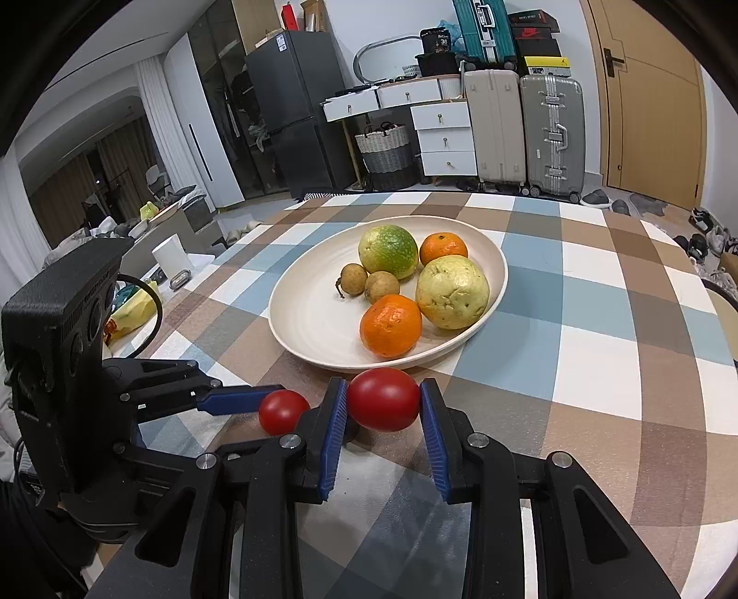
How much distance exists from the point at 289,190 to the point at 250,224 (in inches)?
25.06

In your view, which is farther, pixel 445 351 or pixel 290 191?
pixel 290 191

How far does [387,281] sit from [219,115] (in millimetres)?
3098

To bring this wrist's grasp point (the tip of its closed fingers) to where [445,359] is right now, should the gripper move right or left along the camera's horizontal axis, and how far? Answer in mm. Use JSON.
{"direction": "right", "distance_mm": 41}

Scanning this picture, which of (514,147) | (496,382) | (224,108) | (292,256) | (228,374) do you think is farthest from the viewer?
(224,108)

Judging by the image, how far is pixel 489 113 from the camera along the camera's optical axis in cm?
115.5

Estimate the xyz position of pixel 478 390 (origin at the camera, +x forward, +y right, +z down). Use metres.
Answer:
(0.160, 0.058, 0.042)

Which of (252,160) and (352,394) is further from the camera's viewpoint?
(252,160)

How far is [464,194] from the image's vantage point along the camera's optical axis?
38.4cm

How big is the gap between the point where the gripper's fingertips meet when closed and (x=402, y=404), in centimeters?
2.0

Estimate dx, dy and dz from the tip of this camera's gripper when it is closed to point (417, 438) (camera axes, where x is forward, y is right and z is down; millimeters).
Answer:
(17, 19, 30)

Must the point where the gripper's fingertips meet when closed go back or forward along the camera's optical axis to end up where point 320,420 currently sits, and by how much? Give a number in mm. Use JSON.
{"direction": "back", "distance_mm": 39}

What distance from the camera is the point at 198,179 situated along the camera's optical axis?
2638mm

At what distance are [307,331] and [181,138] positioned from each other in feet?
12.240

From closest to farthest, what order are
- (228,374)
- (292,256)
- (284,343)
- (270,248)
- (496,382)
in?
(496,382) → (284,343) → (228,374) → (292,256) → (270,248)

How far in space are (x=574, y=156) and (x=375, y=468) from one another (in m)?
1.662

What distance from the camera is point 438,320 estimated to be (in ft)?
0.569

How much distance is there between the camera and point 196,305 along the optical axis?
0.324 metres

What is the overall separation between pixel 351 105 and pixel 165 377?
6.300 feet

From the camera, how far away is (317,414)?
96 mm

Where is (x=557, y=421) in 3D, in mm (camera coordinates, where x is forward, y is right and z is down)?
(130, 99, 58)

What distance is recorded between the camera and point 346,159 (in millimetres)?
1946

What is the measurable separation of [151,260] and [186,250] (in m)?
0.209

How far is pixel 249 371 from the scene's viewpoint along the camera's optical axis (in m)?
0.213

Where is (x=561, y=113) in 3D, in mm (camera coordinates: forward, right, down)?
(928, 910, -1043)

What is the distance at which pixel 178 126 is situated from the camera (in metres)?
2.092

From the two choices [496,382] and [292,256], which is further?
[292,256]
